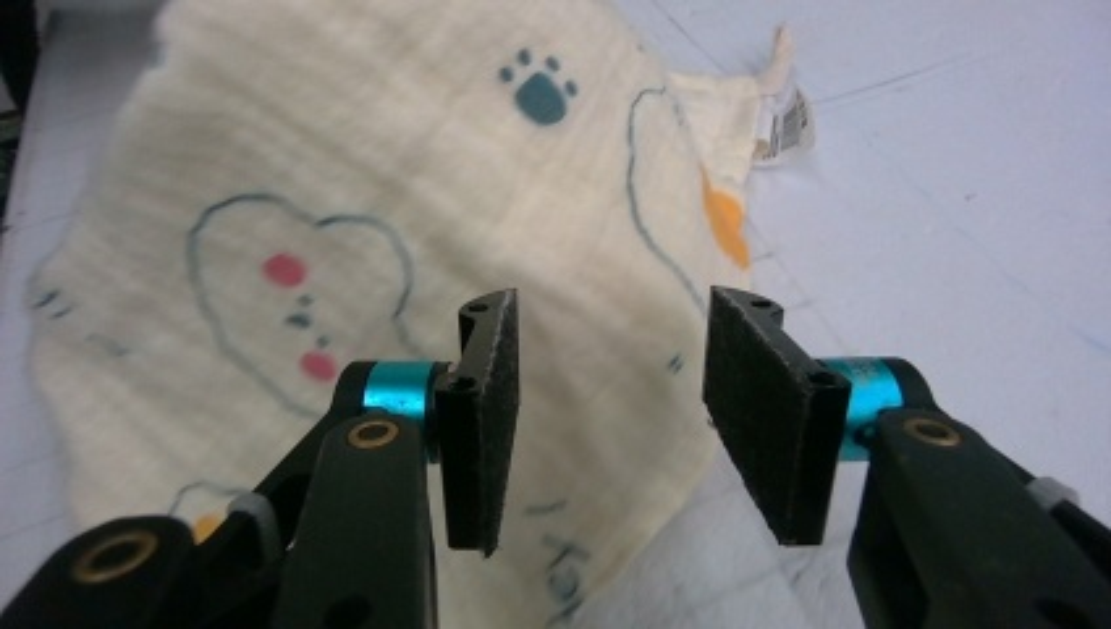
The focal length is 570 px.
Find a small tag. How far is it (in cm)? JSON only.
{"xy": [784, 127], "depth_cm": 20.9}
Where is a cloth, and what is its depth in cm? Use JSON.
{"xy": [386, 158], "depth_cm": 14.9}
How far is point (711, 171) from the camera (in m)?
0.199
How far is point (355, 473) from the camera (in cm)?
6.1
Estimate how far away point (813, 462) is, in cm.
7.2
